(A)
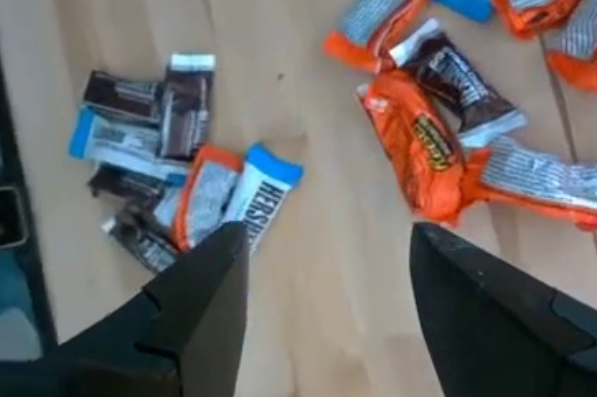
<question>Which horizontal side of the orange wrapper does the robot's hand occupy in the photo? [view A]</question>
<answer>left</answer>
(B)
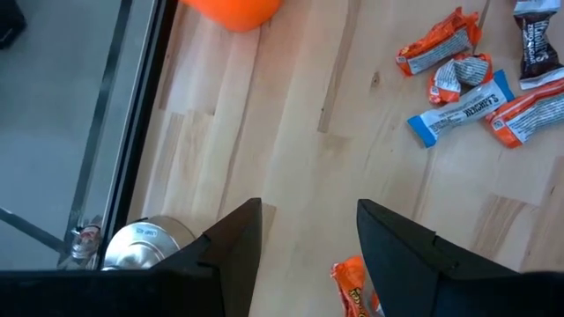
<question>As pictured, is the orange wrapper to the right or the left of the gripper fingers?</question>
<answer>right</answer>
